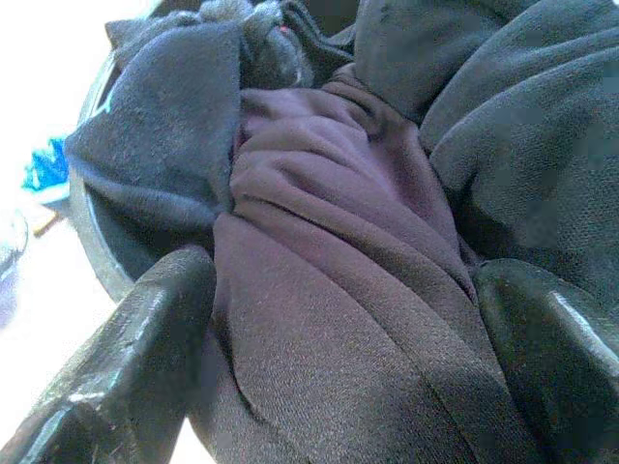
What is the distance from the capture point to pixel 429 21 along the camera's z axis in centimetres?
16.8

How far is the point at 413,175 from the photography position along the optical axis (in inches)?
5.93

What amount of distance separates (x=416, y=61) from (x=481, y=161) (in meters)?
0.07

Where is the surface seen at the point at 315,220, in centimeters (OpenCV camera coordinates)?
(0.1, -0.3, 11.7)

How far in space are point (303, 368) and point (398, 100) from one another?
15.0 centimetres

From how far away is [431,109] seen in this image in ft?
0.54

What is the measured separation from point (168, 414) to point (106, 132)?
0.16 metres

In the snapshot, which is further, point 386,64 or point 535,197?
point 386,64

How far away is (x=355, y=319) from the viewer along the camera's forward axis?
0.09m

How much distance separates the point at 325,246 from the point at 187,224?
11.1 centimetres

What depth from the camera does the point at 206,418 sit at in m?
0.09

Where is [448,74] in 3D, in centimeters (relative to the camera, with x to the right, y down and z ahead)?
(5.7, -6.7, 16.8)

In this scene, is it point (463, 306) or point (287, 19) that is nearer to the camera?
point (463, 306)

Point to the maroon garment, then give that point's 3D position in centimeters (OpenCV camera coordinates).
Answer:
[330,291], at (0.4, 1.4, 9.3)

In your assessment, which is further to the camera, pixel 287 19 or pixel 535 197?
pixel 287 19

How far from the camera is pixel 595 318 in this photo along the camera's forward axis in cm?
6.7

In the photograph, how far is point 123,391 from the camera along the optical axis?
0.187ft

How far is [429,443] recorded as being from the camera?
0.232 ft
